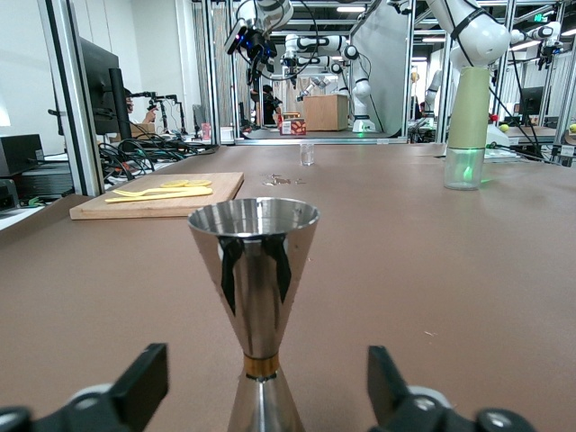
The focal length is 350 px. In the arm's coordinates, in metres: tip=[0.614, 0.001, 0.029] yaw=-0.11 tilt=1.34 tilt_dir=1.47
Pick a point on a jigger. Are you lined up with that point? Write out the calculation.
Jigger: at (254, 271)
Going straight down, the gripper lands at: (274, 418)
Offset right in the image ≈ -0.001 m
Offset up in the image ≈ -0.020 m (measured in the arm's xy plane; from this camera angle, the point appears above the landing spot)
Image right, in the arm's axes = (cos(yaw), sin(yaw)) = (cos(-0.11), sin(-0.11)) = (0.994, -0.110)
Image up, in the arm's axes = (-sin(yaw), cos(yaw)) = (0.110, 0.994)
Move = offset right × image right + offset up × image up = -0.001 × (0.994, -0.110) + (-0.020) × (0.110, 0.994) = (-0.003, -0.020) m
New position = tip + move = (0.614, 0.001) + (-0.003, -0.020) = (0.611, -0.019) m
Length of the move = √((-0.003)² + (-0.020)²) = 0.02022 m
Lined up (within 0.02 m)? 0.02022 ≥ 0.02, so no
